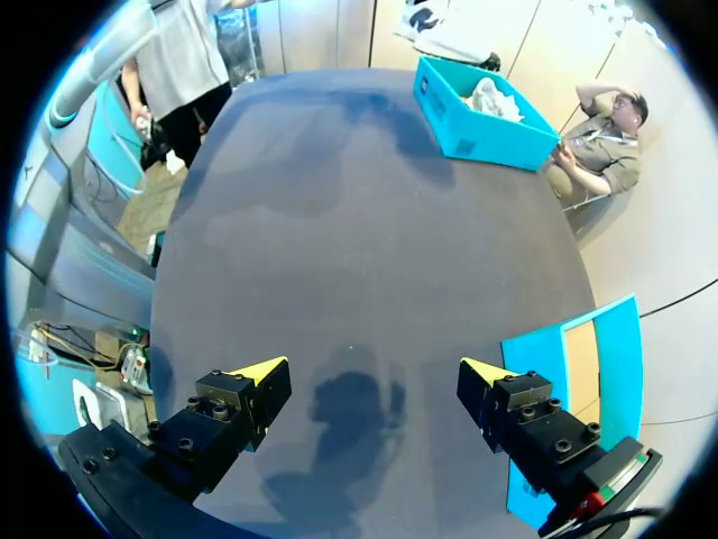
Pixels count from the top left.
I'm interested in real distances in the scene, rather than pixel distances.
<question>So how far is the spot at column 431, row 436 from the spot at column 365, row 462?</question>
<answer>10.6cm</answer>
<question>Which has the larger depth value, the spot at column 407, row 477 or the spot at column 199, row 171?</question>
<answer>The spot at column 199, row 171</answer>
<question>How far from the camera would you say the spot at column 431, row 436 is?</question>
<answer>28.9cm</answer>
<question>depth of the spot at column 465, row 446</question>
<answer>28.4cm</answer>
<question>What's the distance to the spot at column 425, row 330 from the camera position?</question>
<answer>34.6cm</answer>
